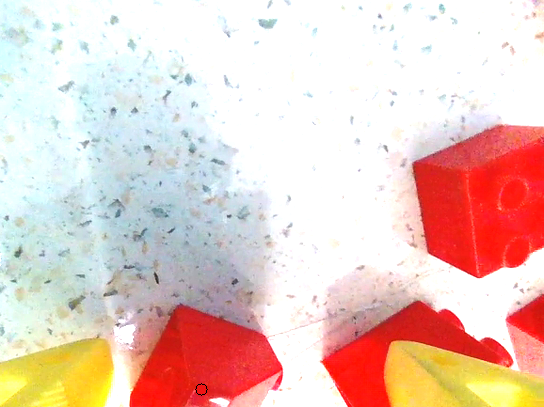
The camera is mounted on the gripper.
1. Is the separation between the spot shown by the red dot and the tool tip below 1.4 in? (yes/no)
Yes.
